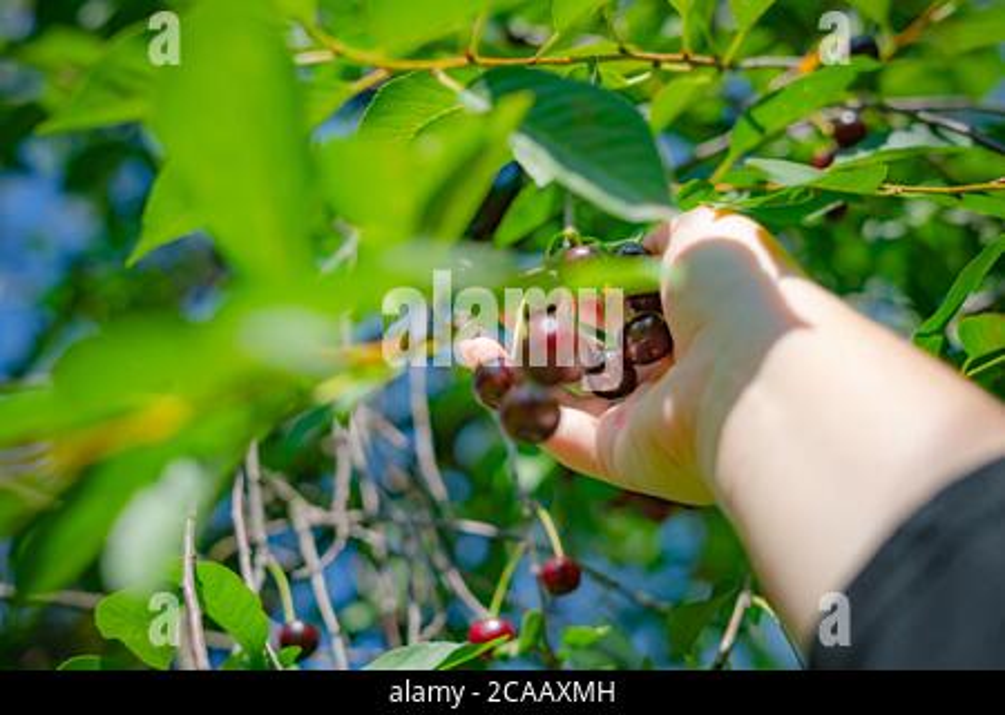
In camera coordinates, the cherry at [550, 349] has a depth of 628 mm.
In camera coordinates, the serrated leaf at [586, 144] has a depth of 530 mm.
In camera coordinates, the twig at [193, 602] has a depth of 692 mm.
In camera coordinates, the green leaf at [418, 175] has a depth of 453 mm.
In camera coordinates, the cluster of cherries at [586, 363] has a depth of 691 mm.
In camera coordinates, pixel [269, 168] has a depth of 428 mm.
